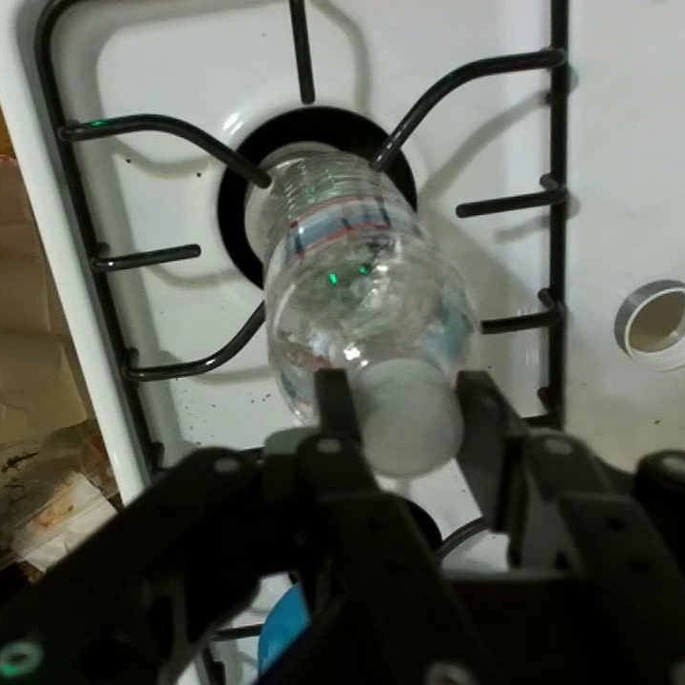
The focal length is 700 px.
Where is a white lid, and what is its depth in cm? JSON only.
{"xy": [404, 398], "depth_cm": 15.9}
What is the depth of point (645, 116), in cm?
32.1
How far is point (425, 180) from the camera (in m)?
0.35
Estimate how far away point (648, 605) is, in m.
0.08
